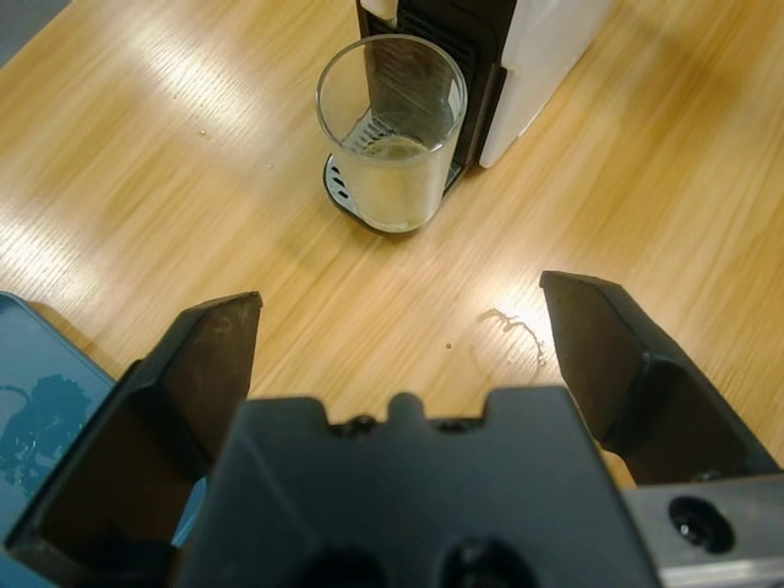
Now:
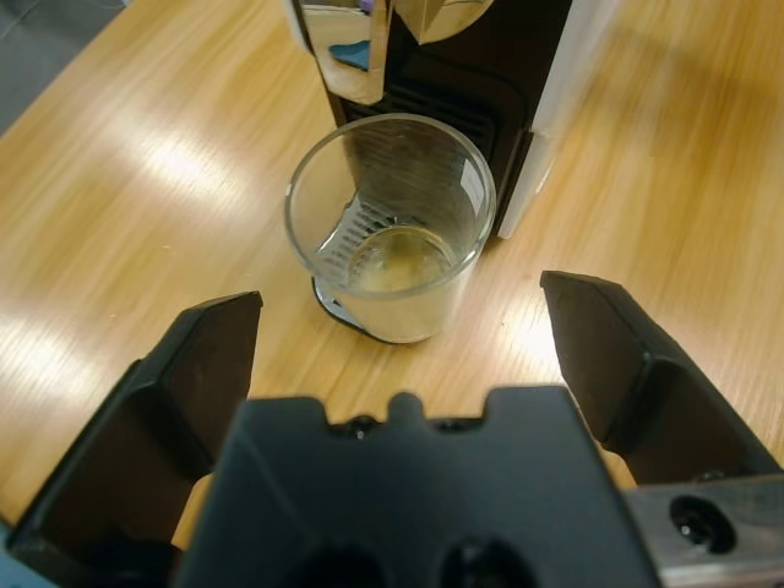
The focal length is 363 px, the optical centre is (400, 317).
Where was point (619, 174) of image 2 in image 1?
[590, 131]
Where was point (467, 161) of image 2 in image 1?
[453, 81]
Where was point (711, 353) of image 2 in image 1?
[625, 282]
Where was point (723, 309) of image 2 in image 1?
[644, 251]
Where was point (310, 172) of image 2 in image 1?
[338, 70]
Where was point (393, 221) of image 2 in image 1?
[395, 133]
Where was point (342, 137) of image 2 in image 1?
[364, 47]
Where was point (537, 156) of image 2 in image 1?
[510, 91]
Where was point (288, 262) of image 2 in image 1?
[305, 160]
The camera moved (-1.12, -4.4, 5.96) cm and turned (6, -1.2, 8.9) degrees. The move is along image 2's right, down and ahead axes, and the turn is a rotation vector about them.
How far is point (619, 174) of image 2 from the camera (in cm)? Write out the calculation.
In image 1: (590, 131)
Lens distortion: small
Corrected for the turn = (590, 131) rotated by (-6, 1.2, -8.9) degrees = (563, 149)
Disparity in x = 563 - 619 = -56 px
Pixels from centre = 563 - 400 = 163 px
Depth = (focal length · move right - pixels from centre · move ahead) / disparity = (363 · (-1.12) - 163 · 5.96) / (-56) = (-406.56 - 971.48) / (-56) = -1378.04 / (-56) = 24.6 cm
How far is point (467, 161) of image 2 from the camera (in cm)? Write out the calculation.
In image 1: (453, 81)
Lens distortion: small
Corrected for the turn = (453, 81) rotated by (-6, 1.2, -8.9) degrees = (425, 126)
Disparity in x = 425 - 467 = -42 px
Pixels from centre = 425 - 400 = 25 px
Depth = (focal length · move right - pixels from centre · move ahead) / disparity = (363 · (-1.12) - 25 · 5.96) / (-42) = (-406.56 - 149) / (-42) = -555.56 / (-42) = 13.2 cm
